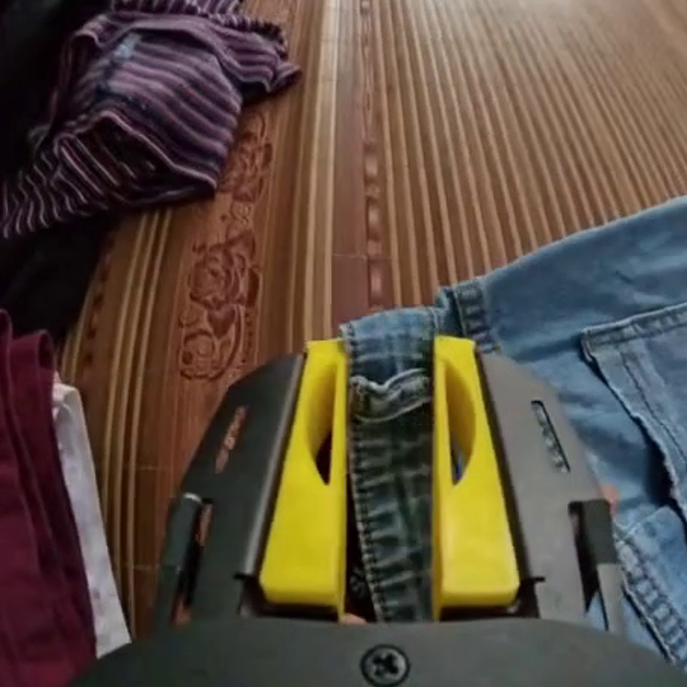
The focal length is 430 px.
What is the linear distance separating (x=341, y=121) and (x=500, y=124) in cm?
16.4

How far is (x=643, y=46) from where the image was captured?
42.1 centimetres

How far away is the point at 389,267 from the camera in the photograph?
0.34 meters

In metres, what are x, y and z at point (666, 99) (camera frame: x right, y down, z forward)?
(0.396, -0.308, 0.383)

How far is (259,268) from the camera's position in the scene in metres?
0.36

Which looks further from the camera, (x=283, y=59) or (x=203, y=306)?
(x=283, y=59)

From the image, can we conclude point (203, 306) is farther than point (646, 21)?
No

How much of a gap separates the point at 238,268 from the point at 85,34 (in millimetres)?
311

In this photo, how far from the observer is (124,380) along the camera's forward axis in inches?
13.41

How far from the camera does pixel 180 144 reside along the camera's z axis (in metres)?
0.37

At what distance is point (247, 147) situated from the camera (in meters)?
0.41

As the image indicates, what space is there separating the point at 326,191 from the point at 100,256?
0.24m

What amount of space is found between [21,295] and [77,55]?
0.25m

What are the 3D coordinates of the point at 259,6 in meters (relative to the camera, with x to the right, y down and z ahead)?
(-0.138, -0.505, 0.525)

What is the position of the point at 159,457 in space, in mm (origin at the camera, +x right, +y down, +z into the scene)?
(-145, 88, 313)

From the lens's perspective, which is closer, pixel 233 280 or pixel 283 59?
pixel 233 280

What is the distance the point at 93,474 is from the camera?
0.26 meters

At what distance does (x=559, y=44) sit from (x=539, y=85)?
4.41 inches

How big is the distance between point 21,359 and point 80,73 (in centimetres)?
30.4

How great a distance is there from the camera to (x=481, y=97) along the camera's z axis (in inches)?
15.83

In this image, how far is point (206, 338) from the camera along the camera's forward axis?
0.34 metres
